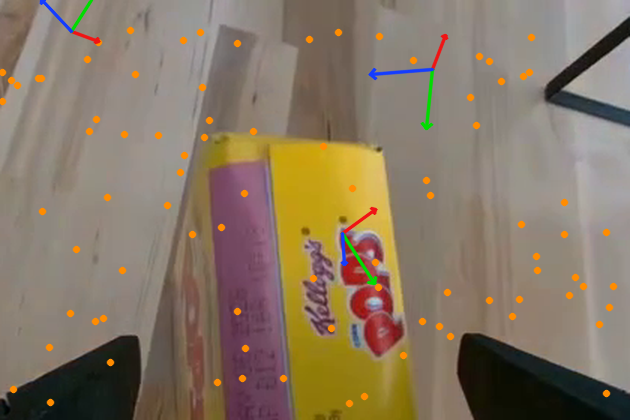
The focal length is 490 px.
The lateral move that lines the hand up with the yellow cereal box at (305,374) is 0.2cm to the left.
